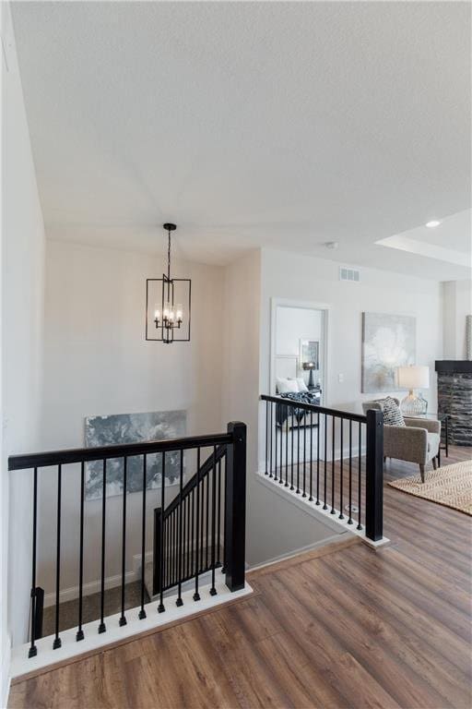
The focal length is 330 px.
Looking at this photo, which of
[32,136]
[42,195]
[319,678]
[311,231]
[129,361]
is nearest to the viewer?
[319,678]

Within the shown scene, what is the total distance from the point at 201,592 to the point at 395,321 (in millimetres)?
5029

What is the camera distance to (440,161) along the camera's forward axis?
246 cm

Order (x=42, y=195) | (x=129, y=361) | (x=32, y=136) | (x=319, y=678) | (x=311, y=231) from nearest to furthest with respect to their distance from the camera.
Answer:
1. (x=319, y=678)
2. (x=32, y=136)
3. (x=42, y=195)
4. (x=311, y=231)
5. (x=129, y=361)

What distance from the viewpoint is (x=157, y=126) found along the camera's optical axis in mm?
2125

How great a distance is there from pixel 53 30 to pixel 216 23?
742 millimetres

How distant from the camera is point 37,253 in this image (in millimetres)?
3090

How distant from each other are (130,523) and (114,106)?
15.7 ft

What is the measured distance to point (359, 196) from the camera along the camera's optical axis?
3.02 meters

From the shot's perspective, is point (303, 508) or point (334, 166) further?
point (303, 508)

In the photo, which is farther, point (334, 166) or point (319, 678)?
point (334, 166)

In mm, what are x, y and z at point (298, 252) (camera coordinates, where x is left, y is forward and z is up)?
(-869, 4676, 1423)

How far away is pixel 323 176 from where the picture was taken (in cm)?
268

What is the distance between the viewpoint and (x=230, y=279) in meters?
5.20

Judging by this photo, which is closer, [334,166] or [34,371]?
[334,166]

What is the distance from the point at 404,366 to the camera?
17.8 ft

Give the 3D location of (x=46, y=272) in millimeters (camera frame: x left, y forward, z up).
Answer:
(2392, 4227, 1030)

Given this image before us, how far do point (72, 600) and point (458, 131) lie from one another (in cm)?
620

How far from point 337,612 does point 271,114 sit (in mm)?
2909

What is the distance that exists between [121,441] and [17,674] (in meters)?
3.20

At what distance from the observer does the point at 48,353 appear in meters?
4.25

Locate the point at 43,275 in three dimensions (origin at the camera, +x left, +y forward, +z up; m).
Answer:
(2.27, 3.95, 0.93)

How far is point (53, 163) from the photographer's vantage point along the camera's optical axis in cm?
255
